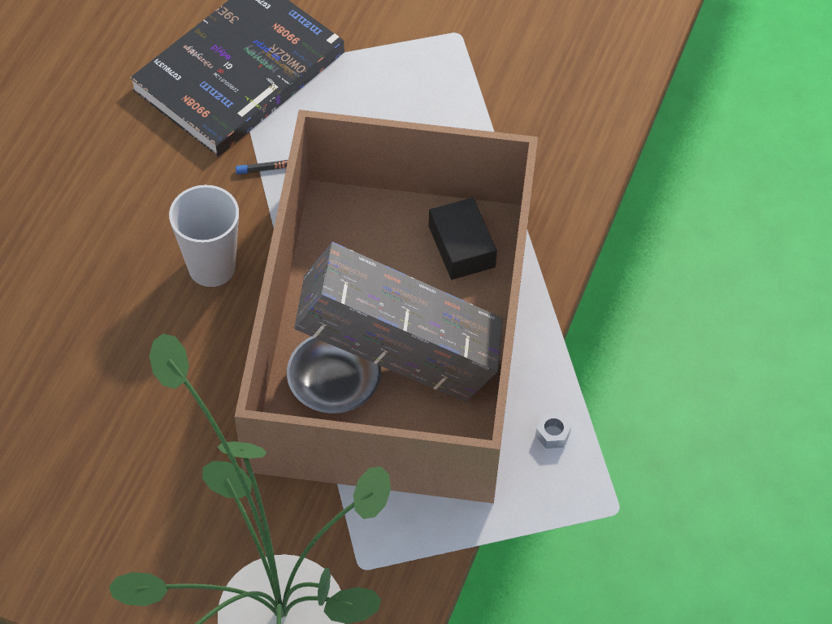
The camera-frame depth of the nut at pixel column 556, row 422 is 1.91 metres.
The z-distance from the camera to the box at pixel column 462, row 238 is 1.99 metres.
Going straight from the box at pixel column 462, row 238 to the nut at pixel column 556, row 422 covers 0.23 metres.
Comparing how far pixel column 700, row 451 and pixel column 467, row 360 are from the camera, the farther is pixel column 700, row 451.
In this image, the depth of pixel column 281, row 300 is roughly 1.96 metres.
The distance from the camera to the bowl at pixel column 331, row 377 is 1.94 metres.
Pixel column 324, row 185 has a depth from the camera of 2.07 metres.
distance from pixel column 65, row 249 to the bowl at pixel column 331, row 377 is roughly 0.34 metres
